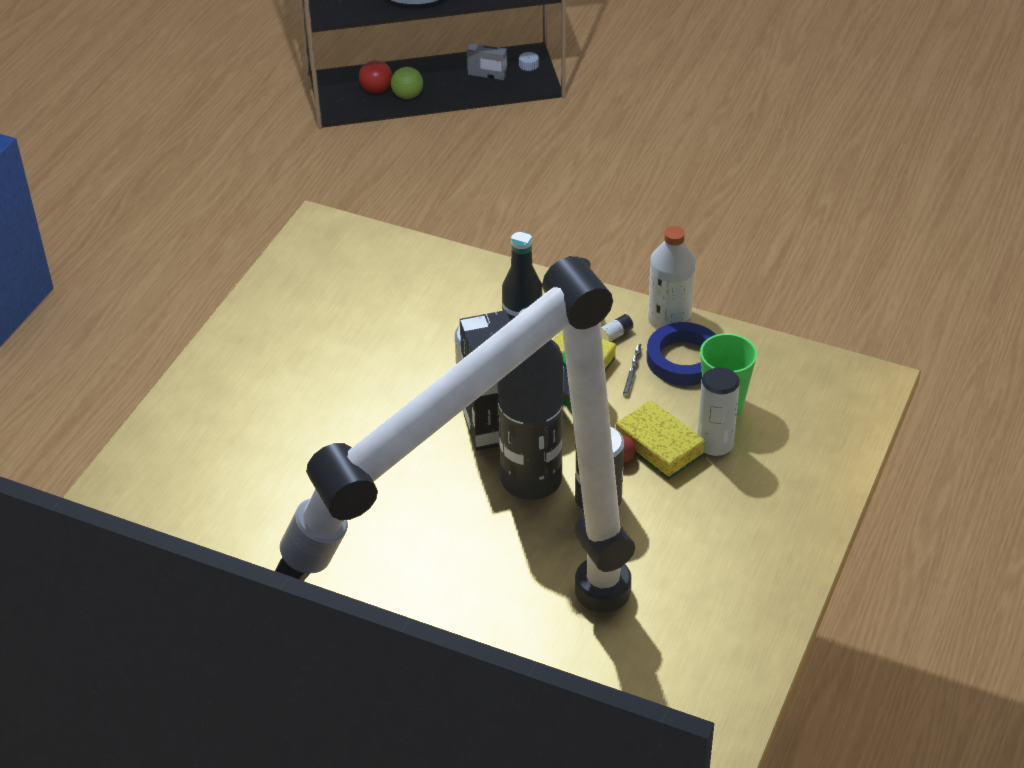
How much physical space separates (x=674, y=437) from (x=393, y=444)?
2.452ft

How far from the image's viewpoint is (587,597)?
247.5cm

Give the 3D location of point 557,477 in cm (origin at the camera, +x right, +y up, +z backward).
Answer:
(6.4, -13.1, -263.2)

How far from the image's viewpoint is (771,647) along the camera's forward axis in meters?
2.445

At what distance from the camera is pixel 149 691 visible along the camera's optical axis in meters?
2.198

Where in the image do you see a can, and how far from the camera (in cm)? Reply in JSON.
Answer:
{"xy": [718, 410], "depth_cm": 262.0}

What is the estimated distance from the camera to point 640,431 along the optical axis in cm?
268.1

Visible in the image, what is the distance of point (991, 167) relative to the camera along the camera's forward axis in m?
4.137

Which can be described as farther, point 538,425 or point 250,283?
point 250,283

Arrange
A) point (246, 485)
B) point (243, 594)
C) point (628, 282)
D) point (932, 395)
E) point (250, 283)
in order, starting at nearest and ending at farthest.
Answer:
point (243, 594)
point (246, 485)
point (250, 283)
point (932, 395)
point (628, 282)

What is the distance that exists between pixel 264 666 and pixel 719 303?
197.0 centimetres

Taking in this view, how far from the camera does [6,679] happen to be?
7.651 feet

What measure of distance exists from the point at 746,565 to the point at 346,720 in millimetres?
711

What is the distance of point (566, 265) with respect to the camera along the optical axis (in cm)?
210.1

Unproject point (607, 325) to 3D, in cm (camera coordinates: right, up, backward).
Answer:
(14.6, 8.9, -285.3)

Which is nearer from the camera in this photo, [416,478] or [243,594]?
[243,594]

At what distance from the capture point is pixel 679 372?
2780 millimetres

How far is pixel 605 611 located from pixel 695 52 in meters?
2.286
